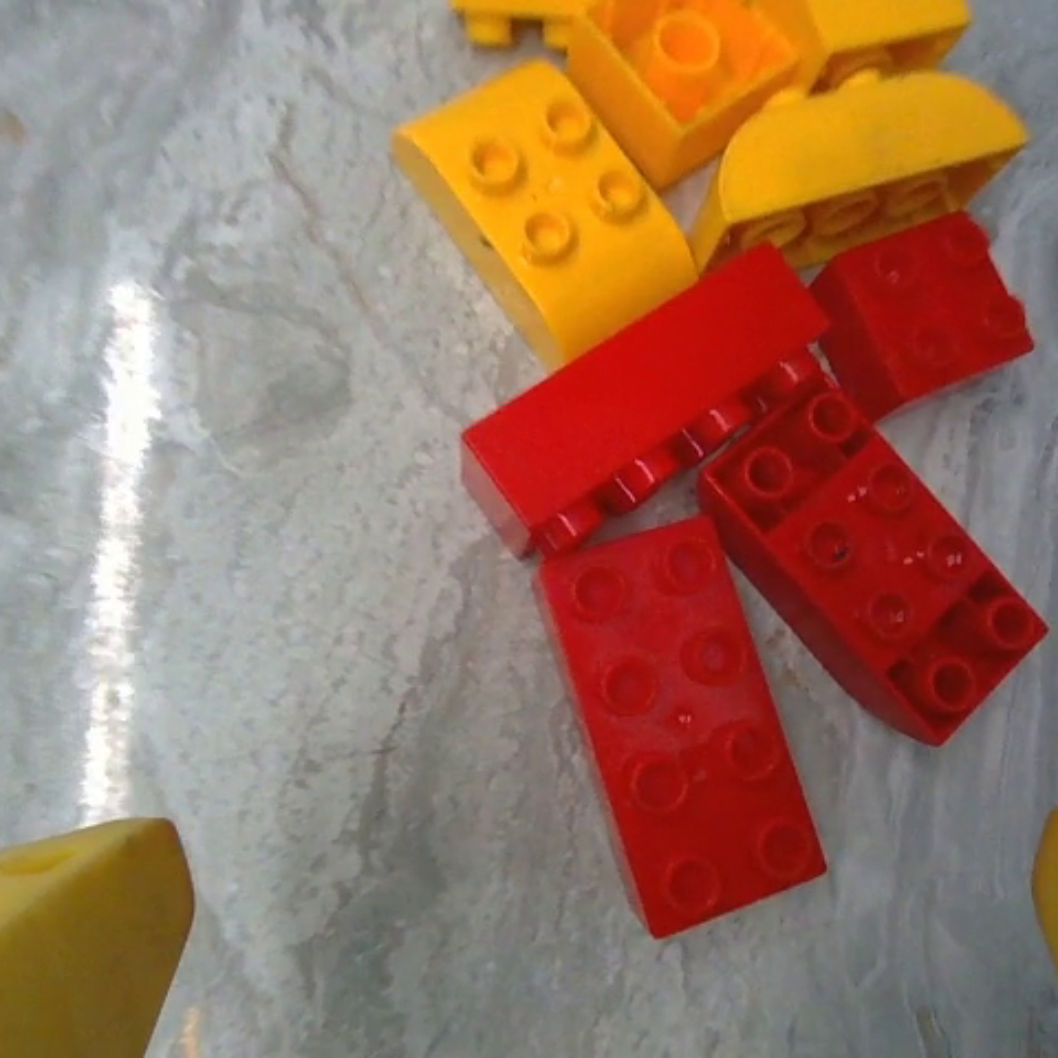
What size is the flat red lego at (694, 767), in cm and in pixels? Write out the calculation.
Physical size ≈ 6.3 cm
Edges: (623, 538), (738, 906)
Size in pixels = √((738 - 623)² + (906 - 538)²) = 386 px
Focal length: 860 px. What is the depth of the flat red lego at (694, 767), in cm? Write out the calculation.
Distance = focal length · physical size / size in pixels = 860 · 6.3 / 386 = 14.0 cm
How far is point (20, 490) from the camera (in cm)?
15.1
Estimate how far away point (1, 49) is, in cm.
16.4
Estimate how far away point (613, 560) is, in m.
0.146
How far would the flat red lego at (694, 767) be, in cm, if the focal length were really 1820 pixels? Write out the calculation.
Distance = focal length · physical size / size in pixels = 1820 · 6.3 / 386 = 29.7 cm
